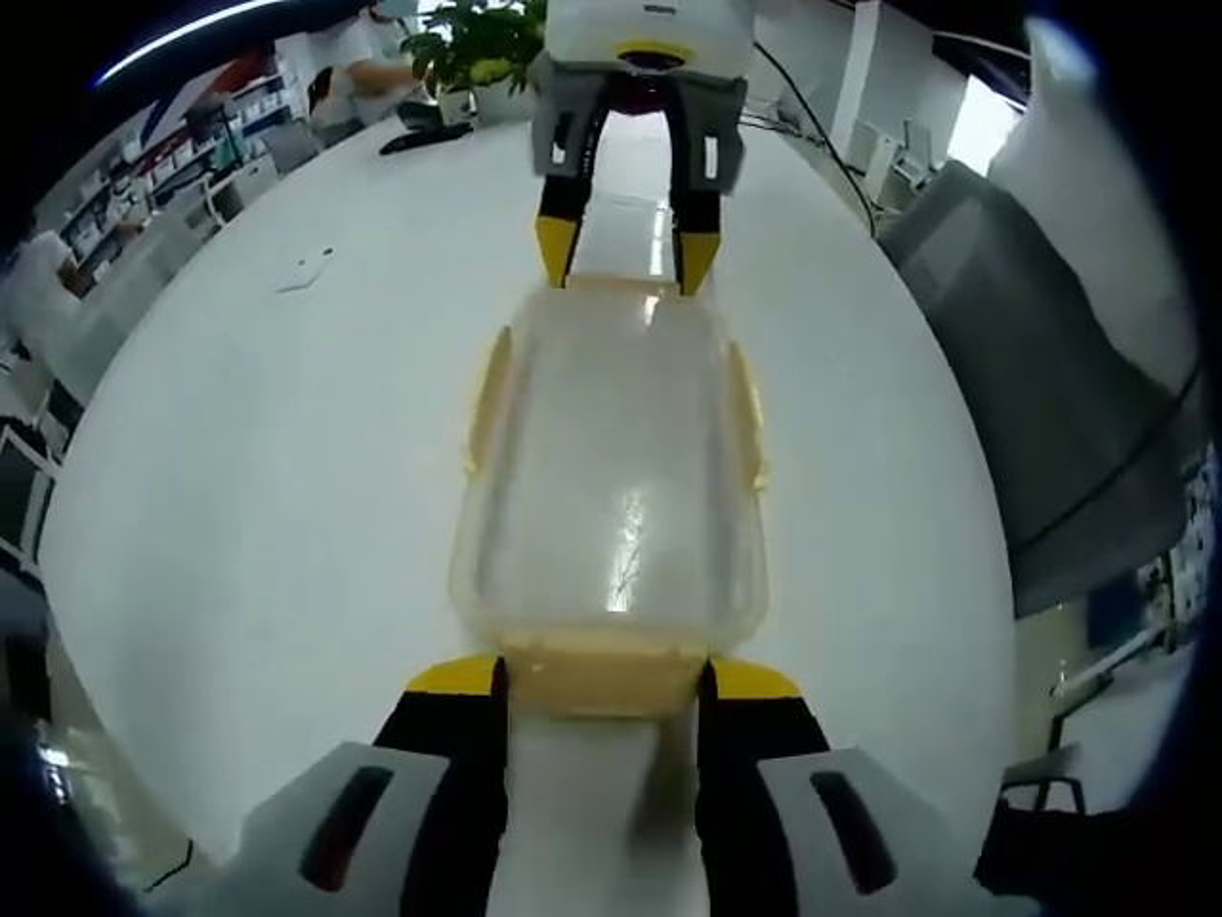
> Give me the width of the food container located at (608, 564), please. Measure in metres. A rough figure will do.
roughly 0.13 m
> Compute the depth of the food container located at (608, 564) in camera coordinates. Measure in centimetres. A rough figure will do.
roughly 15 cm
